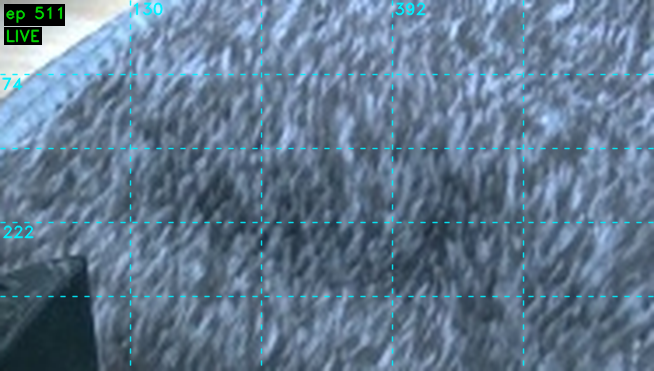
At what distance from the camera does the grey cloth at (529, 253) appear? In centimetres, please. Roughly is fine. 12
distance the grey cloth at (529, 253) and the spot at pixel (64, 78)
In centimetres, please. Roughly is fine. 8
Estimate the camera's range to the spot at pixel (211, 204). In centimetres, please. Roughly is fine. 12
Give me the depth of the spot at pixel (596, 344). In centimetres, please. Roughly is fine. 11
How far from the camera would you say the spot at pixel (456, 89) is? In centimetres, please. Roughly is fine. 13
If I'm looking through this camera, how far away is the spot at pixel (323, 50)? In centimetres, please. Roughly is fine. 13
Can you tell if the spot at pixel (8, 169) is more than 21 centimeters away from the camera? Nope.
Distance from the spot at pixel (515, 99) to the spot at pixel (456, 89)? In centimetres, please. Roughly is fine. 1
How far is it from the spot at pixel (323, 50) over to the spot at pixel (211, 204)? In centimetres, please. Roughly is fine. 3
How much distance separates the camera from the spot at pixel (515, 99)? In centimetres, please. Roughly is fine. 13
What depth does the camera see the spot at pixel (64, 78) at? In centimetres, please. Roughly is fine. 13
